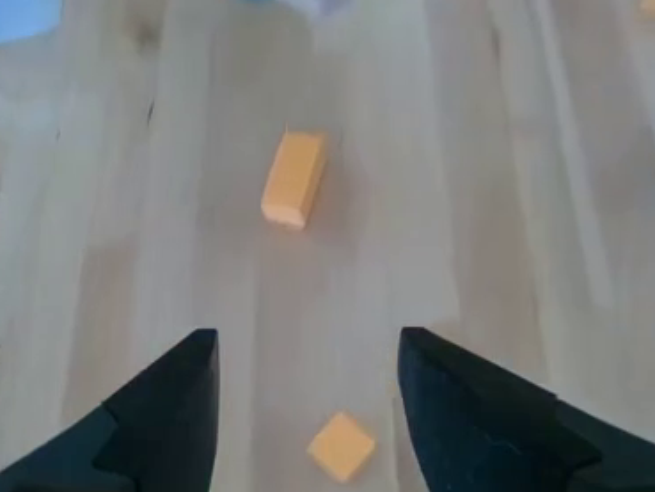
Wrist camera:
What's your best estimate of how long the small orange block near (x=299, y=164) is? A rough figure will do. 3 inches or so.
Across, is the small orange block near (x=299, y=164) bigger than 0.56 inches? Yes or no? Yes.
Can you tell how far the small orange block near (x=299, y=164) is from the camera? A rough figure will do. That's 16 inches.
